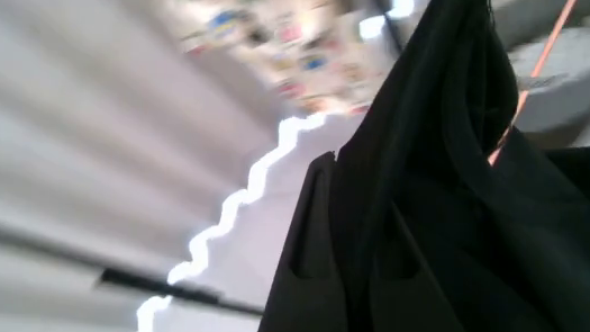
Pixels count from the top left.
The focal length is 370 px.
Q1. From the camera's point of view, is the spot at x=185, y=176 more than 100 in away? True or false?
A1. False

Q2. Straight-line distance, the spot at x=335, y=66 to the spot at x=160, y=30, in inches? Roughly is fine.
A2. 27 in

Q3. How distant is the spot at x=208, y=213 from the spot at x=278, y=164, in inches? Roughly is fine.
A3. 14 in

Q4. How far off is the spot at x=335, y=66 from whoever took this picture, in inches? Roughly is fine.
A4. 27 in

Q5. Given the spot at x=559, y=79 and the spot at x=533, y=28, return the one farther from the camera.
A5. The spot at x=533, y=28

